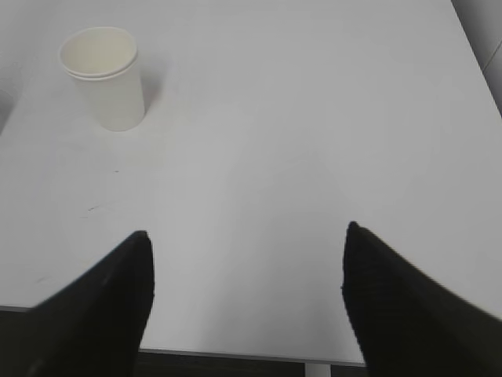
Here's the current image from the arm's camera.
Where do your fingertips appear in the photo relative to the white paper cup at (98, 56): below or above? The fingertips appear below the white paper cup at (98, 56) in the photo.
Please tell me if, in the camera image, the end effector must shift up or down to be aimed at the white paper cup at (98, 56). It's up.
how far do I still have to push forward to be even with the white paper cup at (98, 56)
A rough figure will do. 323 millimetres in the pointing direction.
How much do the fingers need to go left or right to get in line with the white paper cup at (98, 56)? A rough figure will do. Probably 151 millimetres left.
